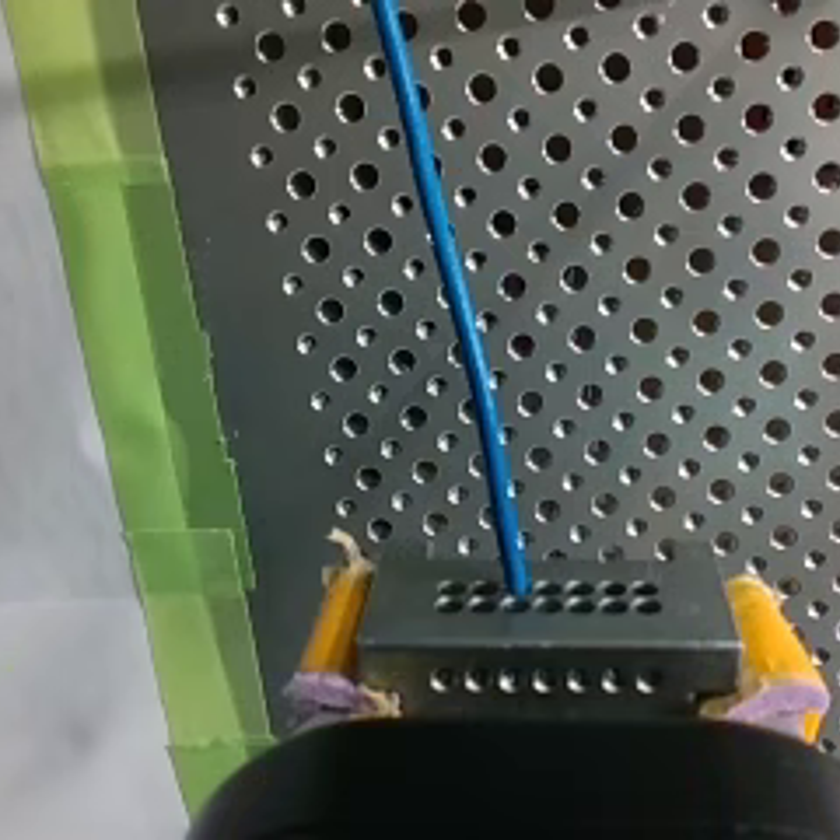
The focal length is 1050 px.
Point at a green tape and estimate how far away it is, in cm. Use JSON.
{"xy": [75, 36], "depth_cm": 30.1}
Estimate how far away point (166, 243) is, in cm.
32.2
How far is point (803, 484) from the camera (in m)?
0.34
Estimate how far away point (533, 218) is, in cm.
31.4
